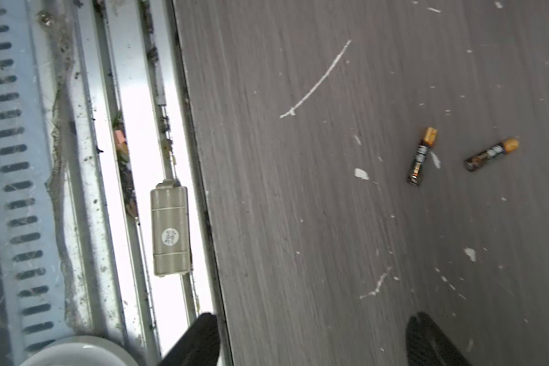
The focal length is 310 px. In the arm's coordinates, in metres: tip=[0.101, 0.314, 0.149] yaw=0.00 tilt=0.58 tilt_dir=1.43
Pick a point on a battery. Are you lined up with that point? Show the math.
Battery: pixel (502, 148)
Spot straight below the gripper: (293, 243)
Error right in the image ≈ 0.164 m
Error up in the image ≈ 0.066 m
Image right, in the arm's axes = (cos(yaw), sin(yaw)) = (cos(0.00), sin(0.00)) = (1.000, 0.000)
Image up, in the arm's axes = (-sin(yaw), cos(yaw)) = (0.000, 1.000)
Move = error right · image right + error up · image up = 0.164 · (1.000, 0.000) + 0.066 · (0.000, 1.000) = (0.164, 0.066) m
Target = tip + move = (0.101, 0.314) + (0.164, 0.066) = (0.265, 0.380) m
Distance to move = √(0.164² + 0.066²) = 0.177 m
Lined up (within 0.02 m)? 0.177 ≥ 0.02, so no
